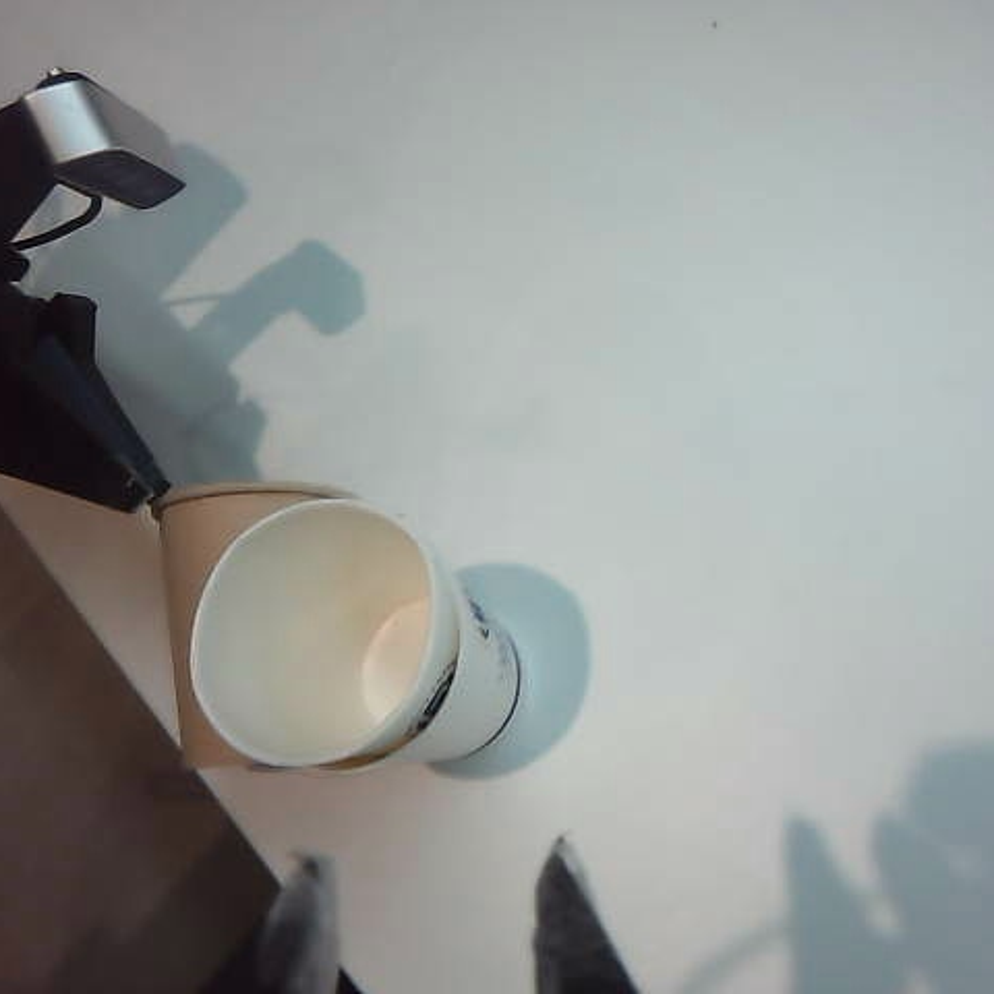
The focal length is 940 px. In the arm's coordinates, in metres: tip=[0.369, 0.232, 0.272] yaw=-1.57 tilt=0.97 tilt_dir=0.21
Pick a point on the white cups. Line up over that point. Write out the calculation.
White cups: at (334, 663)
Spot straight below the gripper: (716, 884)
Offset right in the picture ≈ -0.131 m
Offset up in the picture ≈ 0.071 m
Picture right, in the arm's axes = (cos(yaw), sin(yaw)) = (cos(-1.57), sin(-1.57)) = (0.001, -1.000)
Picture up, in the arm's axes = (-sin(yaw), cos(yaw)) = (1.000, 0.001)
Move = offset right × picture right + offset up × picture up = -0.131 × (0.001, -1.000) + 0.071 × (1.000, 0.001) = (0.071, 0.131) m
New position = tip + move = (0.369, 0.232) + (0.071, 0.131) = (0.440, 0.363) m
Length of the move = √(0.071² + 0.131²) = 0.149 m
Lined up to begin with (within 0.02 m)? 0.149 ≥ 0.02, so no
